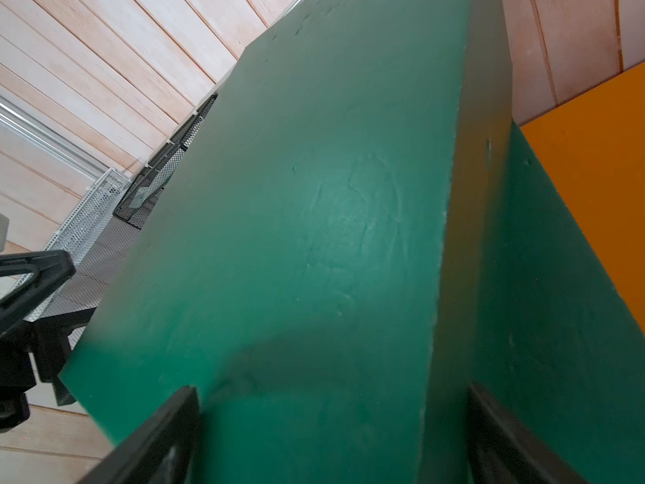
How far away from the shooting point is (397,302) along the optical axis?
0.253ft

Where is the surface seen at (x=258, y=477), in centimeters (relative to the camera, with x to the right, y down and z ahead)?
(-1.6, 5.7, 7.8)

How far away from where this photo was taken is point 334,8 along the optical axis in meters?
0.199

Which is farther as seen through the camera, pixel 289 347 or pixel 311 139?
pixel 311 139

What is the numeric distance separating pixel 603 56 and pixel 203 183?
0.482 meters

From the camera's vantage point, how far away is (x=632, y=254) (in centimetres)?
23.6

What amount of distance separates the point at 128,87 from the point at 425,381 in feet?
2.211

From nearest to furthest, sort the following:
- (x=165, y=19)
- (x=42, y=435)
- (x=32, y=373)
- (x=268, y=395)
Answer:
(x=268, y=395)
(x=32, y=373)
(x=165, y=19)
(x=42, y=435)

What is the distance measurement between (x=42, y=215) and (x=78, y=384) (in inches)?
26.55

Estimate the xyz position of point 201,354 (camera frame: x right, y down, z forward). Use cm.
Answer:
(-4.5, 4.0, 11.4)

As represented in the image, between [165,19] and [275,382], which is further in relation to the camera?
[165,19]

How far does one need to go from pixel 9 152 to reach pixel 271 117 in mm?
771

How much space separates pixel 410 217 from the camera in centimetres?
8.6

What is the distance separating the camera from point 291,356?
89mm

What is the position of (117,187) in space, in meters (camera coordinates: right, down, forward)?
(-0.483, -0.121, 0.710)

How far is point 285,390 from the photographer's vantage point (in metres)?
0.085

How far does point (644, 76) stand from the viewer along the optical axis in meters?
0.292

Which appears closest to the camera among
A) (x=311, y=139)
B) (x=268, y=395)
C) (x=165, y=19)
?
(x=268, y=395)

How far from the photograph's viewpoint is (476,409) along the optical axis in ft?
0.276

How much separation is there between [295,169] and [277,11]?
0.382m

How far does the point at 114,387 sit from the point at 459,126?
182 mm

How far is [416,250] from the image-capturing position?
80mm

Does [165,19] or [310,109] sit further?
[165,19]
